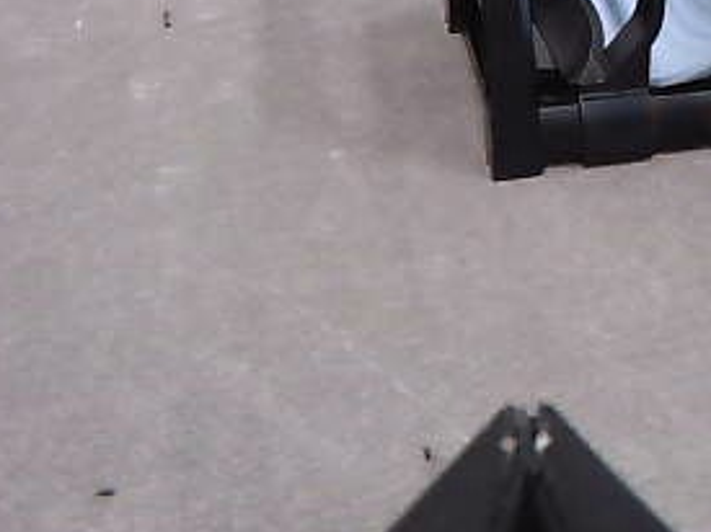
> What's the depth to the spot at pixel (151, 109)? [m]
0.42 m
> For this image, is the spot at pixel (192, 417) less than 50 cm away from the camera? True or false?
true
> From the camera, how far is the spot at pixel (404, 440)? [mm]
281 mm
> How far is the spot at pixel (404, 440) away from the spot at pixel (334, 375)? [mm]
30 mm
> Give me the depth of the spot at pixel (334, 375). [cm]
30 cm
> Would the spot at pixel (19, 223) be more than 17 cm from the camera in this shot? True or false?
true
